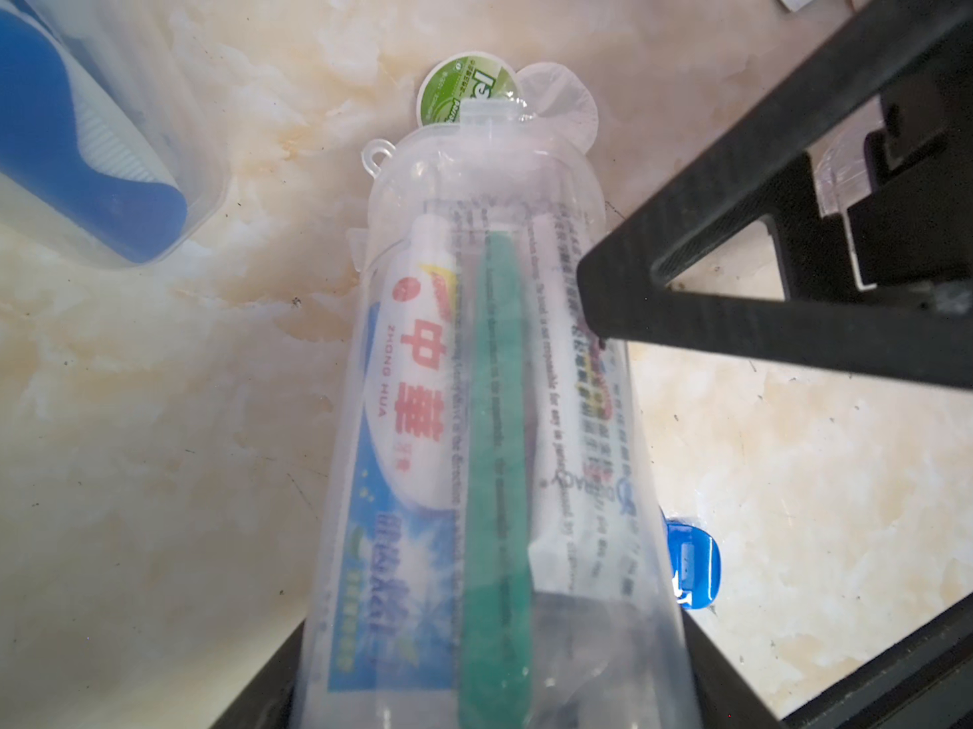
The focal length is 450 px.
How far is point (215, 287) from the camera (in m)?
0.17
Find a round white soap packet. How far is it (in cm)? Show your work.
Position in the image: (555, 95)
Edges: (522, 68), (597, 127)
Span in the image = √((597 - 522)² + (127 - 68)²) = 95 px
Real span ≈ 4.4 cm
Depth = focal length · real span / span in the image = 450 · 4.4 / 95 = 20.8 cm
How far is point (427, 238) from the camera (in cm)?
10.3
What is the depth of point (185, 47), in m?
0.18
